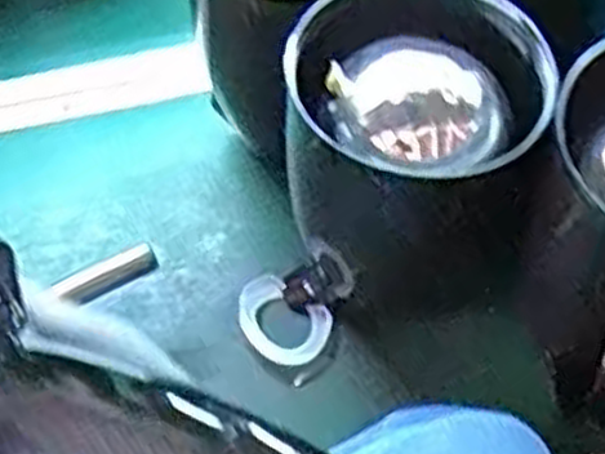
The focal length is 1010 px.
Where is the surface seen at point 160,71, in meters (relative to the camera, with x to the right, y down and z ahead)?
(-0.104, -0.113, 0.739)

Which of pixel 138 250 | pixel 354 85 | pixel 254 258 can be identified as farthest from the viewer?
pixel 254 258

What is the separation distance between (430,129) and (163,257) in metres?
0.22

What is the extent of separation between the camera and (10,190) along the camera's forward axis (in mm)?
698

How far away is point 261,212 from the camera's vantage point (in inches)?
26.48

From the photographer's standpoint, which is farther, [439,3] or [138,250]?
[138,250]

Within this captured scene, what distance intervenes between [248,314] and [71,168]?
0.18 m

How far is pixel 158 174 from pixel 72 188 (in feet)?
0.20

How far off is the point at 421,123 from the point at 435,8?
6.0 cm

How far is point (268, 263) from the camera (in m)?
0.65

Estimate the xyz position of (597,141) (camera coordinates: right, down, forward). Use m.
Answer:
(0.143, -0.042, 0.493)

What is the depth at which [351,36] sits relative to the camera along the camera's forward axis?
521 mm

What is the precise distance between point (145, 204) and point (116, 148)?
0.06 meters

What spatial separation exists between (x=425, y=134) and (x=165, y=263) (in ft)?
0.71

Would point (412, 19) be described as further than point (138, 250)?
No

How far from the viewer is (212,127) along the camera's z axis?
709 mm

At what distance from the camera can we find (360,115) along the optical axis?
51.6 cm

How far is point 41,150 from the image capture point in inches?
28.15

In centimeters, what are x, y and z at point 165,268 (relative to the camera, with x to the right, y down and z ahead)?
(-8.9, 2.7, 65.7)

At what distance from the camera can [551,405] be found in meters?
0.58

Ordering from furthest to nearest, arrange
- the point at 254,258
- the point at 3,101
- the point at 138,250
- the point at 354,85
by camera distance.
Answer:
the point at 3,101 → the point at 254,258 → the point at 138,250 → the point at 354,85

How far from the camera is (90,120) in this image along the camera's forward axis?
0.73 metres

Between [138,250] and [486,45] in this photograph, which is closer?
[486,45]
